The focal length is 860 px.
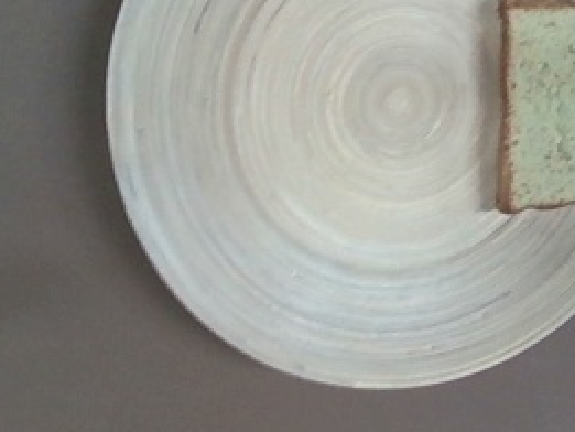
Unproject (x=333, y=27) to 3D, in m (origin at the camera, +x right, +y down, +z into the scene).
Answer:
(0.024, -0.095, 0.431)

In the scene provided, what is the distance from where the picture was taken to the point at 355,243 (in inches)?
18.29

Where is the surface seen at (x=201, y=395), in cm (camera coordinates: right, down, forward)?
(-4.8, 10.2, 49.2)

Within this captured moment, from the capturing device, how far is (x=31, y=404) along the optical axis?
0.47 m

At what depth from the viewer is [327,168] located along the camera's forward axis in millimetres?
452

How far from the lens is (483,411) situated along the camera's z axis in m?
0.53

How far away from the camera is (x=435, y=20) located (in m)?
0.44

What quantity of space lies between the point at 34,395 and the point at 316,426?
0.526 ft

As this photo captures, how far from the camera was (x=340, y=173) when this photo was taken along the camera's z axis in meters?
0.46

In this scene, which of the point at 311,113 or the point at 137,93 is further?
the point at 311,113

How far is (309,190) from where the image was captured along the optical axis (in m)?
0.45

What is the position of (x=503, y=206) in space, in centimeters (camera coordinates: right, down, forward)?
(11.8, -0.5, 45.6)

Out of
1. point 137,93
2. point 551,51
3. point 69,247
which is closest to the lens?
point 137,93

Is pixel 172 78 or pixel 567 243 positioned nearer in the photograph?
pixel 172 78

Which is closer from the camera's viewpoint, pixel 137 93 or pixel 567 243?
pixel 137 93

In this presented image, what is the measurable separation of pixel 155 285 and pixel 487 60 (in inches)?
8.50

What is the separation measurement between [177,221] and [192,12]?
0.331 feet

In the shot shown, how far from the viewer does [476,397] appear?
52.7 centimetres

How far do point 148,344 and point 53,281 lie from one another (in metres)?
0.06

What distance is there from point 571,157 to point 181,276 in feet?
0.69

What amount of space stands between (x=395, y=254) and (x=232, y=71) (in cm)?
13.5

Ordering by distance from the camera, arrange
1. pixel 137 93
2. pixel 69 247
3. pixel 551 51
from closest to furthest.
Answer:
pixel 137 93 → pixel 551 51 → pixel 69 247

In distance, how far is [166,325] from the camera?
477mm
